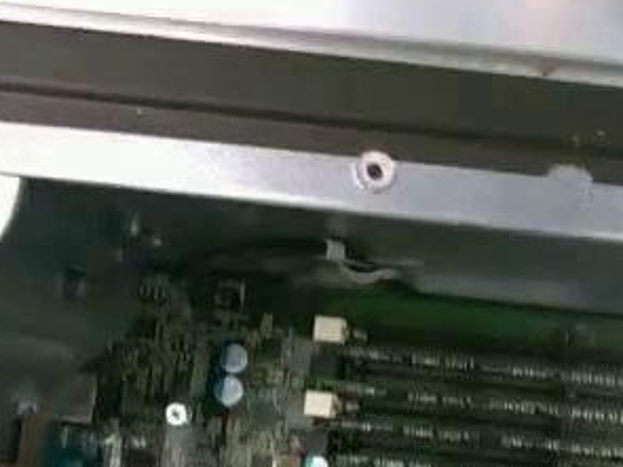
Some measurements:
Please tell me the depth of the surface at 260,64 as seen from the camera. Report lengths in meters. 0.102
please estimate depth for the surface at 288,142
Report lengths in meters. 0.101
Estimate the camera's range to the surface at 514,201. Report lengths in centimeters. 9.8
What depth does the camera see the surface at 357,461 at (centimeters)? 24.0
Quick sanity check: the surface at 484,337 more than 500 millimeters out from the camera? Nope
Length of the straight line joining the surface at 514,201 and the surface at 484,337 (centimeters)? 15.2
